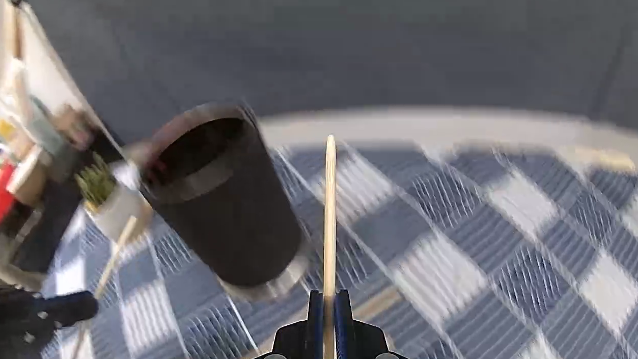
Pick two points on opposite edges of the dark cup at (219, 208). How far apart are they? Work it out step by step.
True size ≈ 8.4 cm
Endpoints: (173, 229), (280, 183)
Size in the image = sqrt((280 - 173)^2 + (229 - 183)^2) = 116 px
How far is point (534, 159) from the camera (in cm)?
33.7
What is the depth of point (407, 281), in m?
0.293
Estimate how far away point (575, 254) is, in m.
0.258
